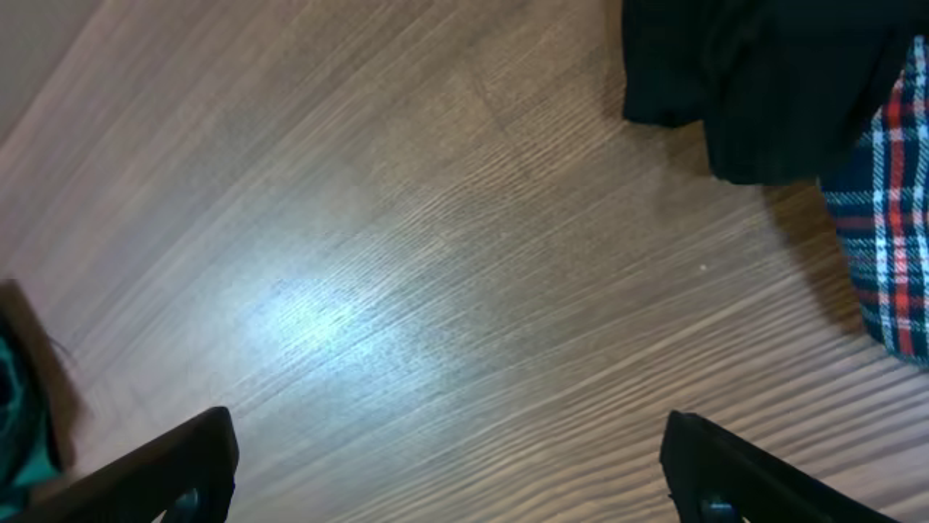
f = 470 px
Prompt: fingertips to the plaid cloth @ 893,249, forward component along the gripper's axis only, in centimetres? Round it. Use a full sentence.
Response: The along-axis distance from the fingertips to the plaid cloth @ 893,249 works out to 12 cm.

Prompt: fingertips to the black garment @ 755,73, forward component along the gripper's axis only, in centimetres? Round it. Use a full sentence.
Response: The along-axis distance from the fingertips to the black garment @ 755,73 works out to 14 cm.

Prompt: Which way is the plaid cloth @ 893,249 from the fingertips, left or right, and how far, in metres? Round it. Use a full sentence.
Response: Centering the tool tip on the plaid cloth @ 893,249 calls for a sideways translation of 0.20 m right.

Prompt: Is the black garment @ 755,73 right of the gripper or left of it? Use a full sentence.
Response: The side of the gripper that the black garment @ 755,73 is on is the right.

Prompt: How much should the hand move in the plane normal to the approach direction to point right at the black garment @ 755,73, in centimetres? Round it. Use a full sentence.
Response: To line the gripper up with the black garment @ 755,73 in its own frame, it should move 12 cm right and 6 cm up.

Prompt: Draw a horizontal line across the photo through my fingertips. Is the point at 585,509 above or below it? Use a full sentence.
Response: In the photo, the point at 585,509 is below the fingertips.

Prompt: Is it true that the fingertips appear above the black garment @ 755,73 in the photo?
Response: No.

